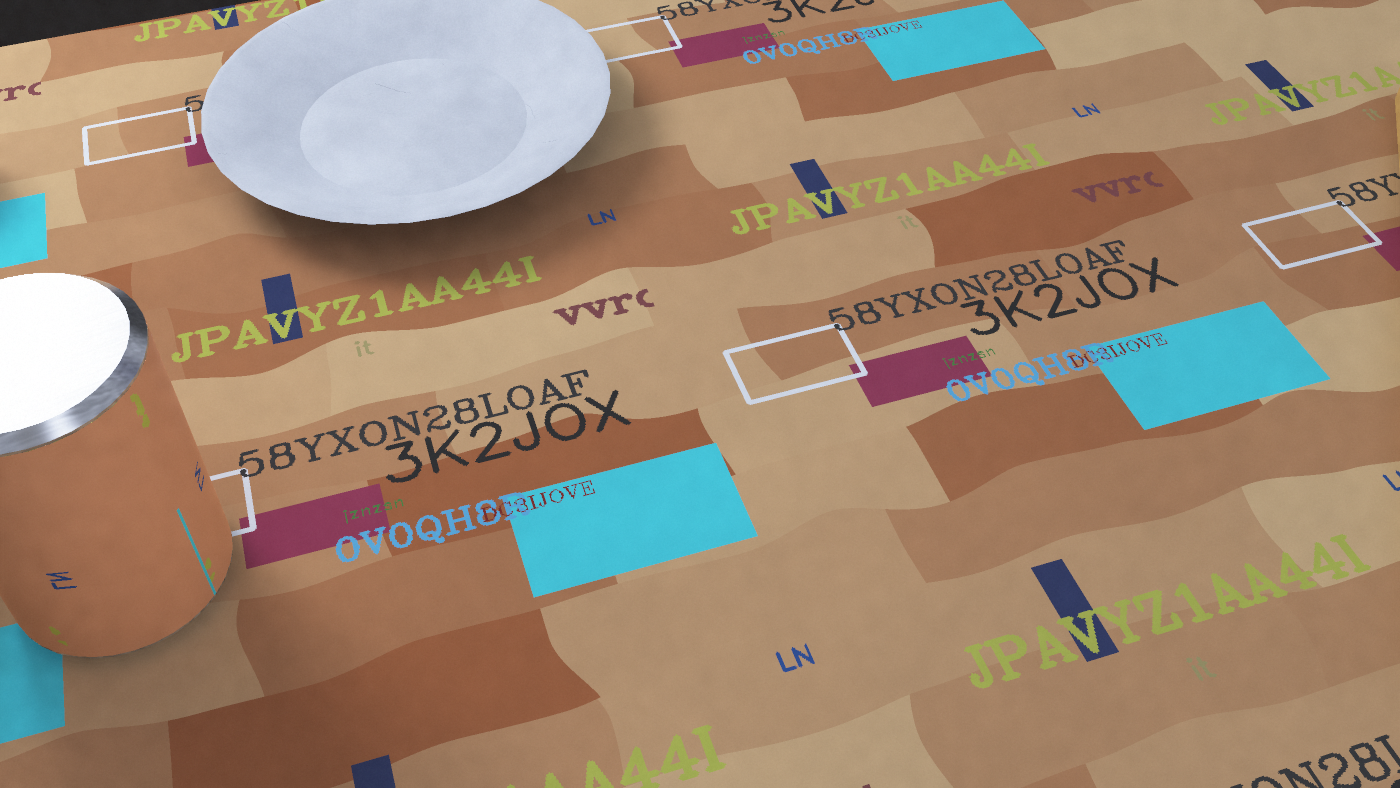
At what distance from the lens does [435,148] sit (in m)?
0.65

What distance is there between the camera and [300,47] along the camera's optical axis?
690mm

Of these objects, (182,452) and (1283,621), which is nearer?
(182,452)

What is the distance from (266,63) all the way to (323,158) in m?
0.07

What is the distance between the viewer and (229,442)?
1.775 ft

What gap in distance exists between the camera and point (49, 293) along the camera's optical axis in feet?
1.43

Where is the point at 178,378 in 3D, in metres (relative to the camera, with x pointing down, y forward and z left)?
(-0.006, 0.564, 0.203)

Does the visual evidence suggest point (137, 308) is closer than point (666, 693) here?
Yes

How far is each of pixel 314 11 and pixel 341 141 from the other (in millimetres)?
85

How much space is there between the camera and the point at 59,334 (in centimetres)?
42.4

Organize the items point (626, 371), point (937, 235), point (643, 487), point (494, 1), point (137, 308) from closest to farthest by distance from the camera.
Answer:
point (137, 308) < point (643, 487) < point (626, 371) < point (937, 235) < point (494, 1)

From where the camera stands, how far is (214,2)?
0.96 metres

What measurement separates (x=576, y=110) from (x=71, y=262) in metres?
0.23

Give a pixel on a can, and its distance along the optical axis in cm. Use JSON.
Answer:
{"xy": [98, 475], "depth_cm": 41.9}

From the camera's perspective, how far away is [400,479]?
52.8 cm

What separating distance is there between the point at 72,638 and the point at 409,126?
0.957 feet

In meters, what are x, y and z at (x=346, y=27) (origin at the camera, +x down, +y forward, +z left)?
(-0.177, 0.701, 0.171)

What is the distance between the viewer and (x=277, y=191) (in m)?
0.61
